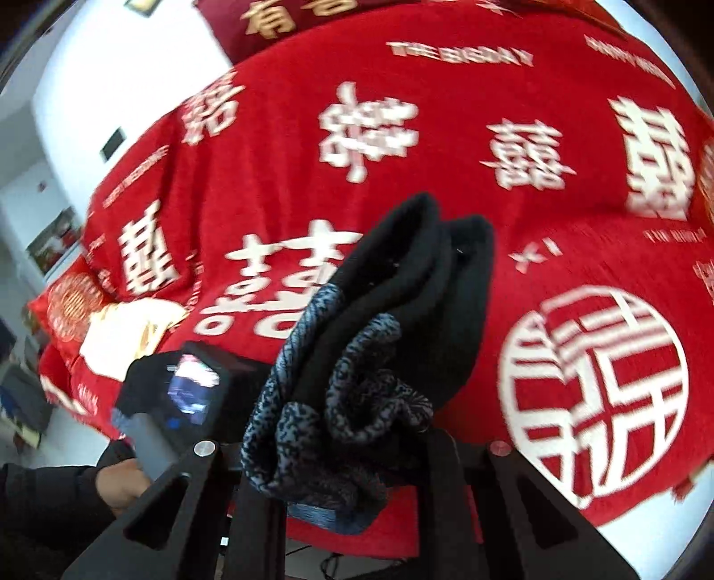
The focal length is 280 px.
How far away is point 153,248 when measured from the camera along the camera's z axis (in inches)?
30.00

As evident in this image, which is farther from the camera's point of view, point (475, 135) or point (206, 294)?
point (206, 294)

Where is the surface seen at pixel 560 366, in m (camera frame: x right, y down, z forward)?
(0.255, 0.075, 0.256)

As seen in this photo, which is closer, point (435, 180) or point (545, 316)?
point (545, 316)

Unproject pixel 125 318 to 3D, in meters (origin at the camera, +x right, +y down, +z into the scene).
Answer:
(-0.763, 0.048, 0.710)

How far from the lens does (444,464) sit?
0.061 meters

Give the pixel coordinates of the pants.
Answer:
[393,312]

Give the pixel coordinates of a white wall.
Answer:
[112, 67]

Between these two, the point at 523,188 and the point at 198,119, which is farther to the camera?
the point at 198,119

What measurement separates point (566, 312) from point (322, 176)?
0.513m

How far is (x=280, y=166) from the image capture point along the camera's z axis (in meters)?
0.542

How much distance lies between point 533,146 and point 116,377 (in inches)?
44.38

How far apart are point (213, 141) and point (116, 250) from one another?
708 millimetres

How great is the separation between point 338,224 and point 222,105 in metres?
0.474

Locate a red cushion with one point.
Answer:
[72,308]

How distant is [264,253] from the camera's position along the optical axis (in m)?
0.631

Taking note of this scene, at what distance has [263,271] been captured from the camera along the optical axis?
646 mm

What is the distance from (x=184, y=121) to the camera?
22.65 inches

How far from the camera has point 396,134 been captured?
472 mm

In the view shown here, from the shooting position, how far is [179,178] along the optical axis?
2.099 feet

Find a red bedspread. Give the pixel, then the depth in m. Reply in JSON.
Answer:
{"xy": [446, 156], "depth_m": 0.463}
